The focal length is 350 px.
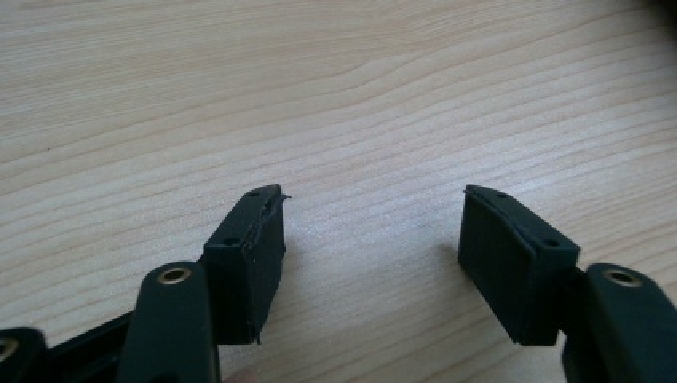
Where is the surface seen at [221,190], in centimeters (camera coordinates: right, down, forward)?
(-4.1, 0.0, 12.0)

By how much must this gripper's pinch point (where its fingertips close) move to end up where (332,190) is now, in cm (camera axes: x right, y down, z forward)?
(-1.2, -0.8, 0.7)

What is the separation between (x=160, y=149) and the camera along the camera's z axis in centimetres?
12.9

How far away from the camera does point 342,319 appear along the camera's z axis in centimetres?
9.9

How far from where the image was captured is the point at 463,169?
0.410 feet

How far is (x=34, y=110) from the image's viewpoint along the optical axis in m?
0.14

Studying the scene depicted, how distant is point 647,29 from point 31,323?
0.886 feet

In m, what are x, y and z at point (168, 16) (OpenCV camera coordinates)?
(-0.084, -0.087, 0.171)

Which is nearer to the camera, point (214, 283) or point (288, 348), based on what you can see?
point (214, 283)

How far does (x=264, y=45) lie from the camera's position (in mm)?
159

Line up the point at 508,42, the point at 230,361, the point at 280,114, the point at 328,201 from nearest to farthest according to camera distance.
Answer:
the point at 230,361, the point at 328,201, the point at 280,114, the point at 508,42

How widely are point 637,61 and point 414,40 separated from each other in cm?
9.9

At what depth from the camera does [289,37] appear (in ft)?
0.53

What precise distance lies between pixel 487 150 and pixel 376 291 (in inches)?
2.69

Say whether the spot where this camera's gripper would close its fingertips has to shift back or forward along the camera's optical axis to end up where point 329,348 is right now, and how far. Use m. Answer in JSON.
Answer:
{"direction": "back", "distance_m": 0.018}

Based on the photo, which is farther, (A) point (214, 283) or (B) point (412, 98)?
(B) point (412, 98)

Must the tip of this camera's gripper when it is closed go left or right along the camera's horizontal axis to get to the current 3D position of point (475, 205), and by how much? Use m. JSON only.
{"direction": "right", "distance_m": 0.023}

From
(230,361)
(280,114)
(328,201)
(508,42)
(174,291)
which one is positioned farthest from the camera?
(508,42)

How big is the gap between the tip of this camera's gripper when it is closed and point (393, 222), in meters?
0.009

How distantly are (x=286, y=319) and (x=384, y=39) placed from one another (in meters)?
0.13

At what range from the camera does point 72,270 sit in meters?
0.11

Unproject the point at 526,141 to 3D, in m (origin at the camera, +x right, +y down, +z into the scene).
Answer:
(0.071, -0.019, 0.131)

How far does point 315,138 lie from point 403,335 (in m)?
0.07

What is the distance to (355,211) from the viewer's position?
0.382ft

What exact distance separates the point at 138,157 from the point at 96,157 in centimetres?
1.5

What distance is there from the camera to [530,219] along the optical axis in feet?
0.24

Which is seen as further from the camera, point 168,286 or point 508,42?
point 508,42
